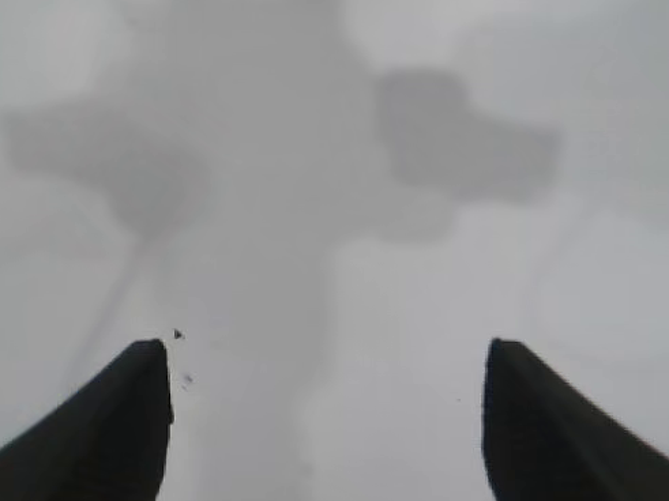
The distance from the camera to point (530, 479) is 4.0 inches.
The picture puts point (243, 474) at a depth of 11.5 inches.
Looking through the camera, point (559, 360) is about 10.3 inches away.
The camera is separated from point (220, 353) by 10.5 inches.
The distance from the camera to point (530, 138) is 8.9 inches.
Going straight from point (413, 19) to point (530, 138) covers 2.1 inches.
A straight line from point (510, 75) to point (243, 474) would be 7.4 inches long.
